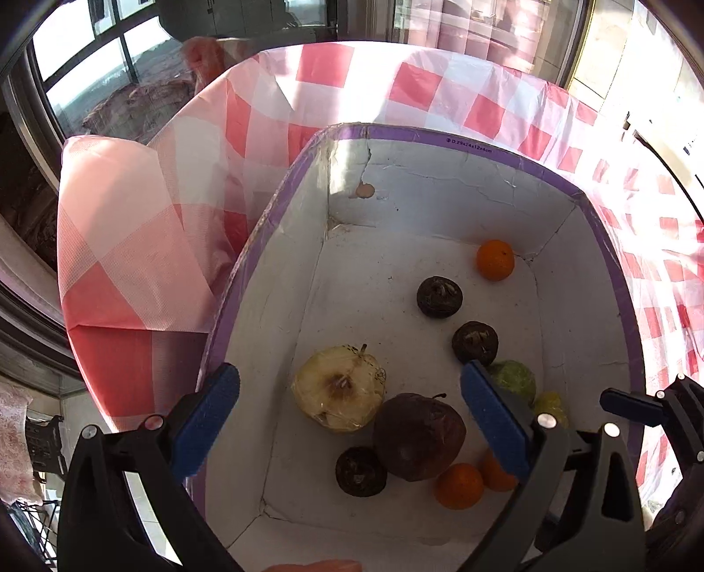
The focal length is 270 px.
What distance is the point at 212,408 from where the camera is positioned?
0.268ft

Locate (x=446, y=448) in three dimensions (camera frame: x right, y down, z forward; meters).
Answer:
(0.056, 0.093, 0.133)

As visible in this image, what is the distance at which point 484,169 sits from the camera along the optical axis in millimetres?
198

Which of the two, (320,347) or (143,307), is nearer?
(143,307)

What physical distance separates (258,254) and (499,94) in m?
0.365

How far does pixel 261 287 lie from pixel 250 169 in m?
0.134

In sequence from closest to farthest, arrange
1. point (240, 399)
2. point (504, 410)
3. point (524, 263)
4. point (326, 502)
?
point (504, 410), point (240, 399), point (326, 502), point (524, 263)

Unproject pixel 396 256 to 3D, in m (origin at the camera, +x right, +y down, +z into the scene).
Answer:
(0.045, -0.033, 0.265)

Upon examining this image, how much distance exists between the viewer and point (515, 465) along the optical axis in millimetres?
58

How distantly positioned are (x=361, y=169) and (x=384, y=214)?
0.193 feet

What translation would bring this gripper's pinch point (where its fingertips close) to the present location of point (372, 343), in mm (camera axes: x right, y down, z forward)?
(18, 10, 96)

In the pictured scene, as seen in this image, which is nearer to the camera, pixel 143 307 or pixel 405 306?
pixel 143 307

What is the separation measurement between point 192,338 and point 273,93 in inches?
10.03

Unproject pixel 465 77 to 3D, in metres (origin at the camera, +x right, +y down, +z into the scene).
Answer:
(0.144, -0.265, 0.239)

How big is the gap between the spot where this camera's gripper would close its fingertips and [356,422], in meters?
0.064

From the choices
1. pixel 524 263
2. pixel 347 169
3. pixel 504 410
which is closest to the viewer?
pixel 504 410

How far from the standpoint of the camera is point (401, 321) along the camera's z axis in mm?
235

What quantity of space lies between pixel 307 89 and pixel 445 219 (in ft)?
0.690

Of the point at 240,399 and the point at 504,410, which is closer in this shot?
the point at 504,410

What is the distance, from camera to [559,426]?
2.27 inches

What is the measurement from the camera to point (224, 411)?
90 millimetres

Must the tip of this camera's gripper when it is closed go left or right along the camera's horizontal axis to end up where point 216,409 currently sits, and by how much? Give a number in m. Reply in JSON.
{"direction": "left", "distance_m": 0.049}

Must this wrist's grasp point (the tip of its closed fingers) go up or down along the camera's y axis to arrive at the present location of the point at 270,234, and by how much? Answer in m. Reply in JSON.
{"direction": "up", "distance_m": 0.066}

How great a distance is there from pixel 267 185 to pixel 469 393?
24.4 cm

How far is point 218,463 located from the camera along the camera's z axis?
10.6 cm

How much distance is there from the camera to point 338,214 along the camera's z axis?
26.8 cm

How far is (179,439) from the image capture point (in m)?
0.059
